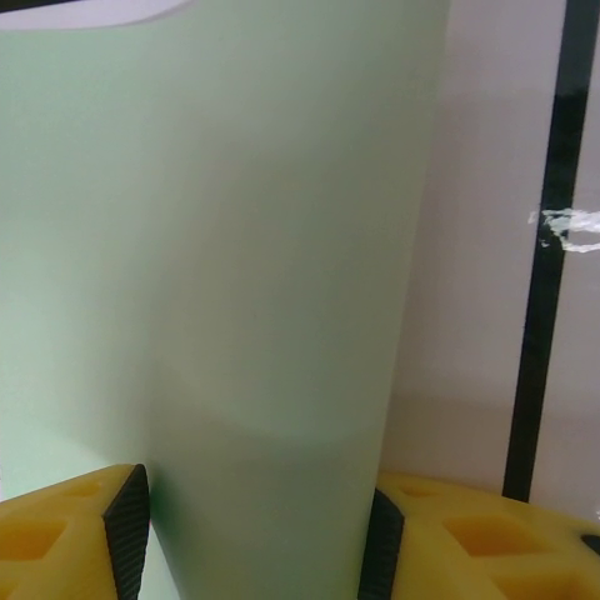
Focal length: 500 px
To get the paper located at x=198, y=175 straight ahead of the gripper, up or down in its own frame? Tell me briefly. Move the gripper up.
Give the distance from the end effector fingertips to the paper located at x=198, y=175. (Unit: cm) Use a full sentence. The separation between the fingertips and the paper measures 6 centimetres.
